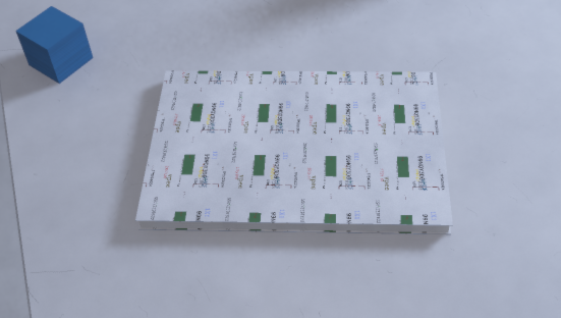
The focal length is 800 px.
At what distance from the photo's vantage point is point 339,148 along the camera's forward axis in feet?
2.194

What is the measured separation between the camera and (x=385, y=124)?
68.3 cm

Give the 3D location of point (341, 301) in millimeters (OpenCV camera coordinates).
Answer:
(45, 105, 591)

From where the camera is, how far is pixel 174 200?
641mm

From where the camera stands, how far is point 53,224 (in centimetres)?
64.7

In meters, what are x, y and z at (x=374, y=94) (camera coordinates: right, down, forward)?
(0.083, -0.057, 0.707)

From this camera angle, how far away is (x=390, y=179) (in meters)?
0.645

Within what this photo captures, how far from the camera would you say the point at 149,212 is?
63.4 cm

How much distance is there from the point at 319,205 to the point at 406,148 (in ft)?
0.308

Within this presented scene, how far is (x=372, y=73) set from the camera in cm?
72.3

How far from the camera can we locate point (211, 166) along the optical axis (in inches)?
26.05

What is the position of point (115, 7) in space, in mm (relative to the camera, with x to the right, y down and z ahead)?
(-169, -155, 819)

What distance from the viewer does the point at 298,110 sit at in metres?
0.698
